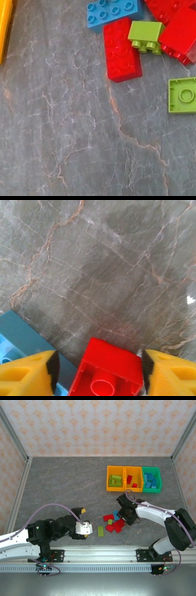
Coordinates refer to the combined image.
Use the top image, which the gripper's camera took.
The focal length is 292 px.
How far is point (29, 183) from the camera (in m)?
0.369
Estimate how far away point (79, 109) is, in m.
0.347
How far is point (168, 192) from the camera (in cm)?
26.6
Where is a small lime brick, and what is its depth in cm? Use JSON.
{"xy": [145, 35], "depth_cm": 28.1}
